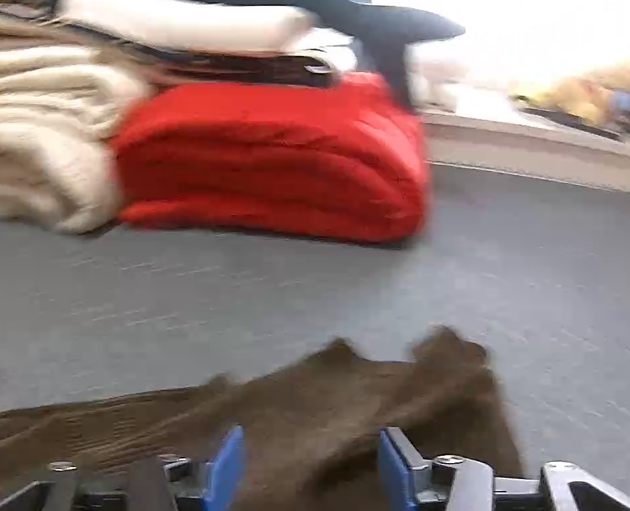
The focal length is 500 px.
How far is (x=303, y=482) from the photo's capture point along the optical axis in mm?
374

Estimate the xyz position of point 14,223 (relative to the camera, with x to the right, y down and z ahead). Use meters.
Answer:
(-0.730, -0.100, 1.067)

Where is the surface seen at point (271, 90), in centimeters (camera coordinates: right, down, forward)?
(-7.7, -29.6, 86.0)

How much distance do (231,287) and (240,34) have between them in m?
0.472

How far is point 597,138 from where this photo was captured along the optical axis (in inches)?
46.31

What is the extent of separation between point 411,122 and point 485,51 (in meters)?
0.769

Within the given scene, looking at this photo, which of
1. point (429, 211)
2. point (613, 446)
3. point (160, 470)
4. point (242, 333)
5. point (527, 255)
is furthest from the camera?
point (429, 211)

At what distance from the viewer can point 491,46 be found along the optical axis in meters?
1.484

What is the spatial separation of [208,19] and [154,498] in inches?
37.41

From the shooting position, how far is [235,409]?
0.453 meters

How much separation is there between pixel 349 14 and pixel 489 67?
2.663ft

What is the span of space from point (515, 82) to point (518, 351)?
4.168 ft

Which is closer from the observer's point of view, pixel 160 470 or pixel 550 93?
pixel 160 470

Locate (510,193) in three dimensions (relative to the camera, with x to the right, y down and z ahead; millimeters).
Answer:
(448, -151, 1094)

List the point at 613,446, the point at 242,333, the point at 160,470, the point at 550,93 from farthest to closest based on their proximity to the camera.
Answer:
the point at 550,93
the point at 242,333
the point at 613,446
the point at 160,470

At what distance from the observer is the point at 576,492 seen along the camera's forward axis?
77 millimetres

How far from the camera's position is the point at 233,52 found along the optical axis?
87.4cm

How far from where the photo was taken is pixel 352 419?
44.3cm

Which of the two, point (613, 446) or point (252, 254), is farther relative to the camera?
point (252, 254)

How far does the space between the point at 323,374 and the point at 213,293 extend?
0.843ft

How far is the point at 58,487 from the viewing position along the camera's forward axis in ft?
0.247

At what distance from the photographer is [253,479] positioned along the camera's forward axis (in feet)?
1.246

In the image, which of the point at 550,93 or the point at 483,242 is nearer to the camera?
the point at 483,242
